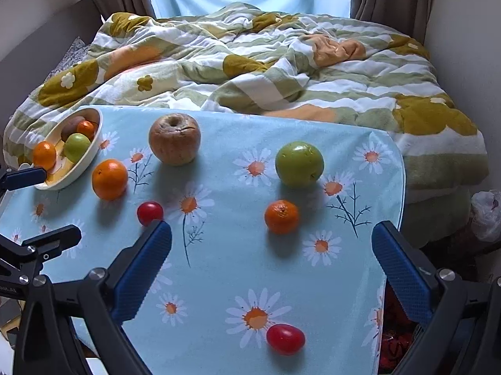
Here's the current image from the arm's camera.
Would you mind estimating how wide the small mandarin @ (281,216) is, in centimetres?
approximately 3.5 centimetres

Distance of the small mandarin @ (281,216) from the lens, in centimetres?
approximately 23.3 centimetres

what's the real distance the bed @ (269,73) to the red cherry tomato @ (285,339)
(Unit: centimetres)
approximately 59.9 centimetres

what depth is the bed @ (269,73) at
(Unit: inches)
approximately 24.5 inches

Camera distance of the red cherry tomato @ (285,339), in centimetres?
approximately 16.2 centimetres

